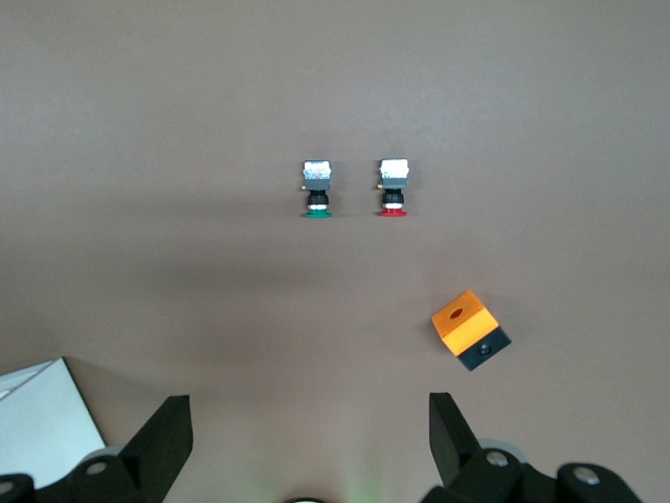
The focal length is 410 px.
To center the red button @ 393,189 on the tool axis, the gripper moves 0.091m right and 0.101m up.
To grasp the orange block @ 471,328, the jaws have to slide right.
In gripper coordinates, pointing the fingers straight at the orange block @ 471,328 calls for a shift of 0.194m right and 0.084m down.
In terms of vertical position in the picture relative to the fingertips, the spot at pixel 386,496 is further down.
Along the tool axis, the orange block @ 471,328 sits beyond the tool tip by 0.368m.
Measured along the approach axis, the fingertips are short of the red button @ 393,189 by 0.409m.
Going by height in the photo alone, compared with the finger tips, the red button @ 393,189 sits higher.
